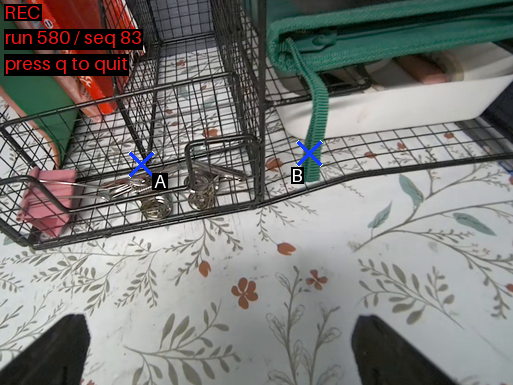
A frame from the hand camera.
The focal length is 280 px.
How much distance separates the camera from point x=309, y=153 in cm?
18.5 centimetres
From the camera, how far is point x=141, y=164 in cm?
26.0 centimetres
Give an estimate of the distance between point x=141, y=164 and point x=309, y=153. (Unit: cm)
16.2 centimetres
